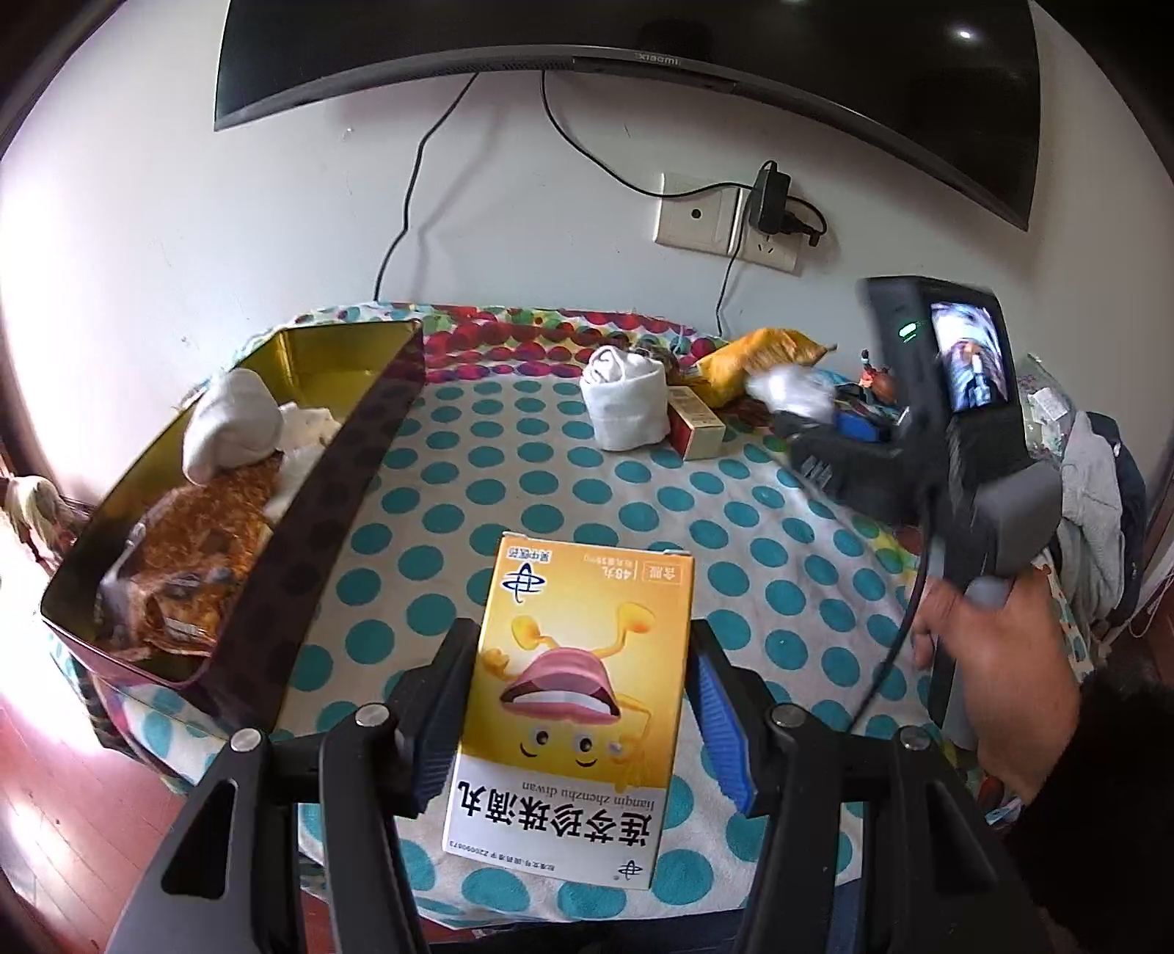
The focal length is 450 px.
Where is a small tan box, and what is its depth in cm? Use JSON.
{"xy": [698, 430], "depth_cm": 30.3}
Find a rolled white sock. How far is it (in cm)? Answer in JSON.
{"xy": [628, 408], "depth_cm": 29.7}
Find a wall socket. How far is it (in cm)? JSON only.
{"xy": [723, 227], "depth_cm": 41.1}
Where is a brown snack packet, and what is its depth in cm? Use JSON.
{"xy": [195, 543], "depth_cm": 14.8}
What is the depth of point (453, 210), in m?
0.42
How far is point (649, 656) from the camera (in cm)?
9.6
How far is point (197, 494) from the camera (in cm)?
16.3
